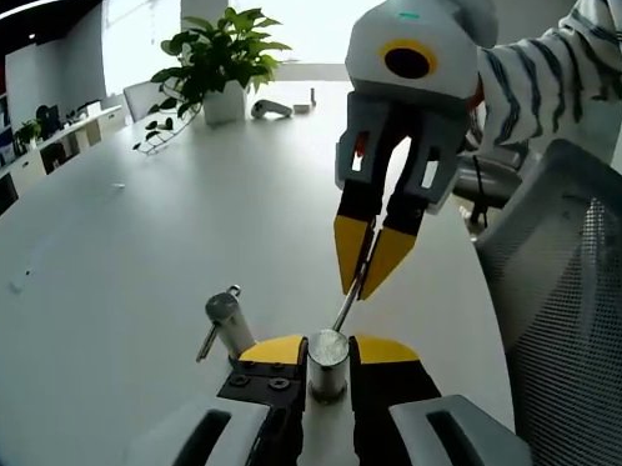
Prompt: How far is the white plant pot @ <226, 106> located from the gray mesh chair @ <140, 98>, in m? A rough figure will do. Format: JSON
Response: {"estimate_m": 0.99}

